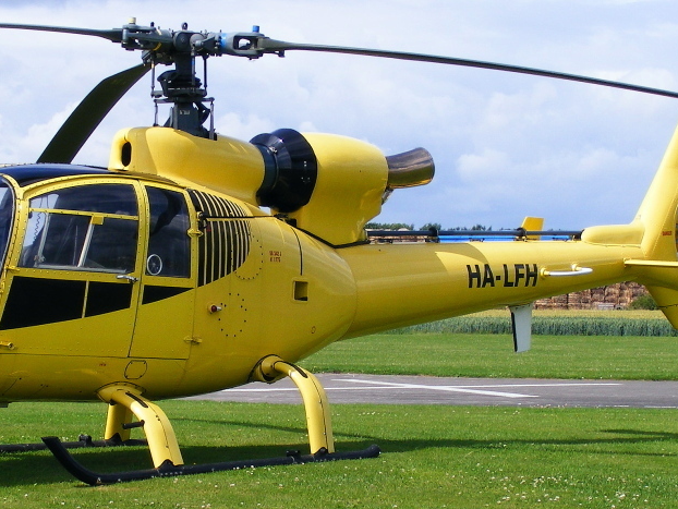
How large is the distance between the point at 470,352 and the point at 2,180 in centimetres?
3100

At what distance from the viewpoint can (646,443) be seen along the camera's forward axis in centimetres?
1573

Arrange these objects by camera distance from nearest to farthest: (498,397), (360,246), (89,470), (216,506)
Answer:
(216,506) < (89,470) < (360,246) < (498,397)

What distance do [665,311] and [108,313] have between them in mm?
9765

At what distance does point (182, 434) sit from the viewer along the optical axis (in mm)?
16029

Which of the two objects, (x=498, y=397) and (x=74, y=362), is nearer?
(x=74, y=362)

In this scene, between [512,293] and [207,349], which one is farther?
[512,293]

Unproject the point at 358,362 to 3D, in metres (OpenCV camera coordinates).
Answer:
(0.54, 3.12, 34.70)

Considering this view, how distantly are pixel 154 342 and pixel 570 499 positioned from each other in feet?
14.2

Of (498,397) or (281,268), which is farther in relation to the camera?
(498,397)

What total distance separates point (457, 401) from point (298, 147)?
10034mm

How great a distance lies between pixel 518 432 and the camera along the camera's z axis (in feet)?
55.8

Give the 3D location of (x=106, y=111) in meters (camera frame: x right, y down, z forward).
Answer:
(-2.61, -1.60, 13.28)

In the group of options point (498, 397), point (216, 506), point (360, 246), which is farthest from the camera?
point (498, 397)

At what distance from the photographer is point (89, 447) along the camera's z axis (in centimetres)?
1458

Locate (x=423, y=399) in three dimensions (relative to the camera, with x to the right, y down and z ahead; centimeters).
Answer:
(163, 281, 2336)

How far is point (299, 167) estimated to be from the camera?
14.1 m

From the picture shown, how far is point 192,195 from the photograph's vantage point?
12451 millimetres

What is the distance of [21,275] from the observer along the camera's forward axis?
1092 cm

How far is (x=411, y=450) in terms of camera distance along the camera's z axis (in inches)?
566

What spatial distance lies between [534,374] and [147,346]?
20.2 metres

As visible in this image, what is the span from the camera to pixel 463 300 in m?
15.8

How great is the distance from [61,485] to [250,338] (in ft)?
8.93
